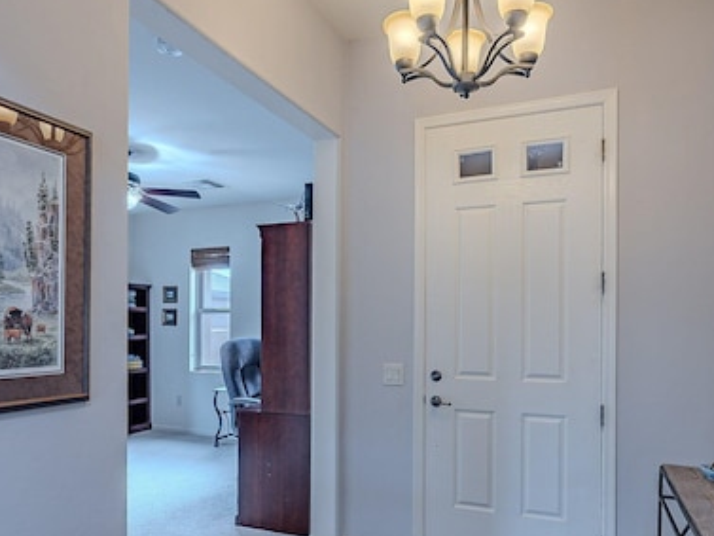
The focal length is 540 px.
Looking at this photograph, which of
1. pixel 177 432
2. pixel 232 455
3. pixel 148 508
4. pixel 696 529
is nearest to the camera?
pixel 696 529

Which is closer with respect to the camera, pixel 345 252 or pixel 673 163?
pixel 673 163

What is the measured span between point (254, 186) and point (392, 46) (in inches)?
155

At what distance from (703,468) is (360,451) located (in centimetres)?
172

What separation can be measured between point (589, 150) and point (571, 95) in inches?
11.6

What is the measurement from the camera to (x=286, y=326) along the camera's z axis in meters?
3.41

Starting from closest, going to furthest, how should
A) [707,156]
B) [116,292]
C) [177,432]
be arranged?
[116,292]
[707,156]
[177,432]

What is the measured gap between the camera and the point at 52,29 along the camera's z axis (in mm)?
1481

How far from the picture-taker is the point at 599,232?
2.60 meters

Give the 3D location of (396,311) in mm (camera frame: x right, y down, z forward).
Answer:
(224, 252, 2981)

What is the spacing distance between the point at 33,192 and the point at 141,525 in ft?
9.17

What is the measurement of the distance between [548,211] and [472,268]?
18.3 inches

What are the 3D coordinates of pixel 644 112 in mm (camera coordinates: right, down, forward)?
(1352, -716, 2578)

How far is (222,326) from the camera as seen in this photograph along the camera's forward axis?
6567mm

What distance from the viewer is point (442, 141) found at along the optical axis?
2.96 metres

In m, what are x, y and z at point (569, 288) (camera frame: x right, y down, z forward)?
(1.05, 0.11, 2.63)

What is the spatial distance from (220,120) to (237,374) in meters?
2.39

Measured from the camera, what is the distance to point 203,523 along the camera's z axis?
3.42m

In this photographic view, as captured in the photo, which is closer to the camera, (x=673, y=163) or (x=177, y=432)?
(x=673, y=163)

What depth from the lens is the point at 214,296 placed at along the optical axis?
6631 mm

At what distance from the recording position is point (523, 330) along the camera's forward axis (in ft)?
8.87

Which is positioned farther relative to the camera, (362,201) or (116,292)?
(362,201)

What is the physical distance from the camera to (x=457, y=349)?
2.84 m
